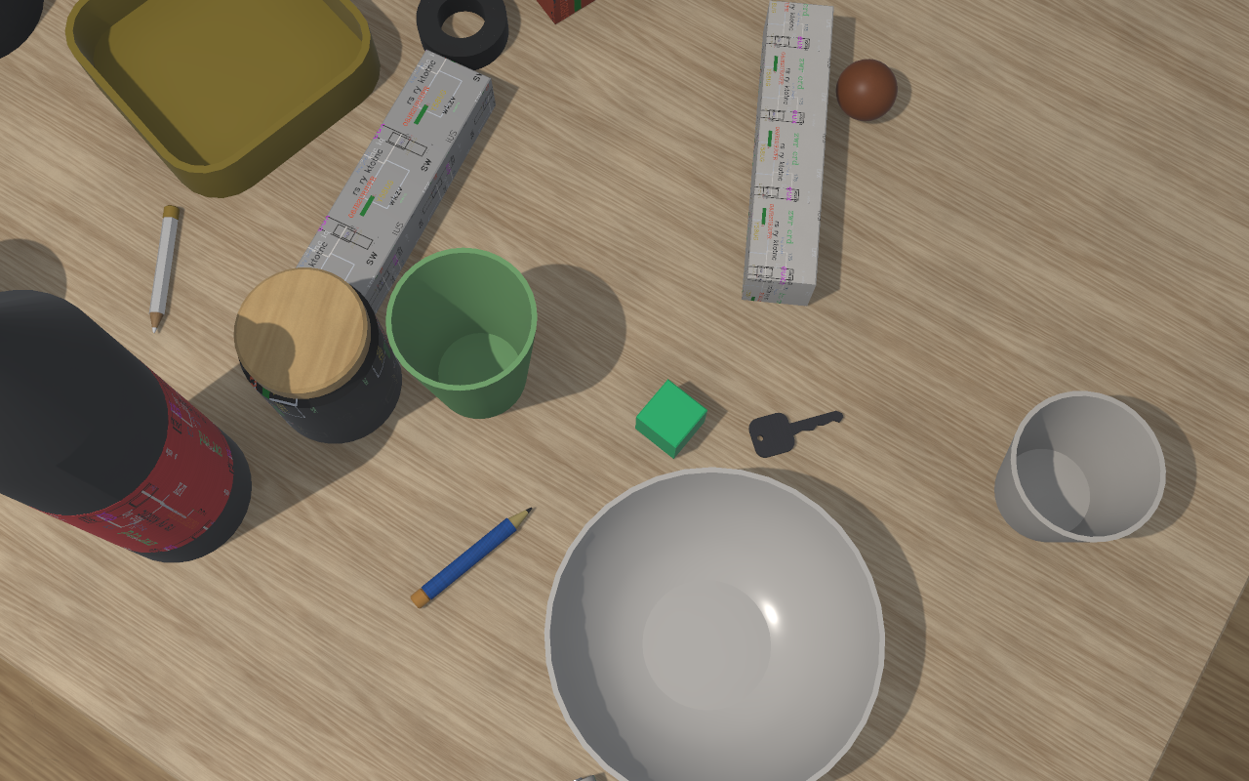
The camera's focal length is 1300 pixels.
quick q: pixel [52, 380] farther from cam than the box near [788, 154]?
no
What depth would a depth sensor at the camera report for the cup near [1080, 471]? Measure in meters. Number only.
0.796
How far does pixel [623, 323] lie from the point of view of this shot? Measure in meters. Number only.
0.824
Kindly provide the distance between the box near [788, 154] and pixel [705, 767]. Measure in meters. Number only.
0.374
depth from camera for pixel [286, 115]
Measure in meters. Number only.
0.821
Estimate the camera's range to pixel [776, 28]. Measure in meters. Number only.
0.839
